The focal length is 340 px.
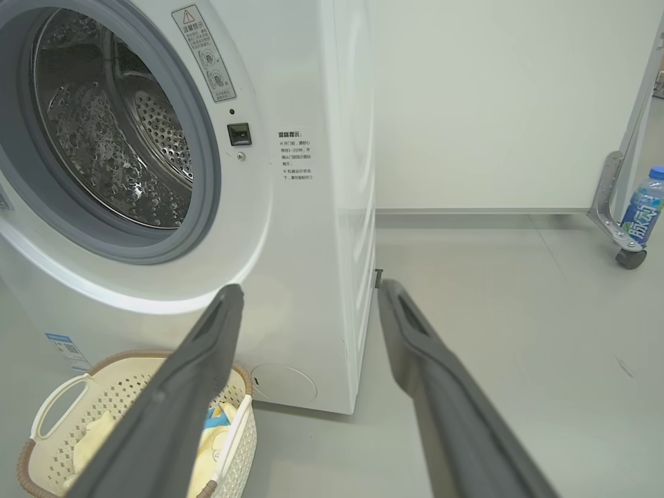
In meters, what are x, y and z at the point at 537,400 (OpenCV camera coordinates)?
(0.331, 0.246, 0.570)

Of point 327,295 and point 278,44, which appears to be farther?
point 327,295

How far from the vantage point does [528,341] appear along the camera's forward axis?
0.674 metres

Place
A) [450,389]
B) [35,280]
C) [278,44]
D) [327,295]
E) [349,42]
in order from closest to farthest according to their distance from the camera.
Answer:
[450,389], [278,44], [349,42], [327,295], [35,280]

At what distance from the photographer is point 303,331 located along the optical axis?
0.448m

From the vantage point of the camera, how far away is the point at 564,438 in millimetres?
517

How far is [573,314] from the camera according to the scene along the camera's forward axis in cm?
72.1

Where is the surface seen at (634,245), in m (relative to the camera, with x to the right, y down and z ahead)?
(0.694, -0.009, 0.811)

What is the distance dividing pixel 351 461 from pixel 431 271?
0.505m

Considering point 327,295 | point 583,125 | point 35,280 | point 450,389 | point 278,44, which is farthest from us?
point 583,125

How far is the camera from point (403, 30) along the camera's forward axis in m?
0.784

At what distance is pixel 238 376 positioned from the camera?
0.490 metres

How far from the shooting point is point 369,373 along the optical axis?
63.1cm

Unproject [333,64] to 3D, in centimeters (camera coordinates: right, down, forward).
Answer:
(0.0, -15.7, 29.0)

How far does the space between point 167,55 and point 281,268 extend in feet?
0.785

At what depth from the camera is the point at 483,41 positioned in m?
0.775

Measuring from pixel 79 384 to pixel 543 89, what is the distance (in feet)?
3.948

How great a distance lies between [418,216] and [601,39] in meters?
0.597

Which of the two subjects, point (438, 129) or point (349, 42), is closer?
point (349, 42)

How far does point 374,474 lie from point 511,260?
0.632m

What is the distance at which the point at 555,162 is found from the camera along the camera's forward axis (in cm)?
89.2

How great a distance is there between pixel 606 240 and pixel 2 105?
126.2 centimetres

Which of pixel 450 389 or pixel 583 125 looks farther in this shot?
pixel 583 125
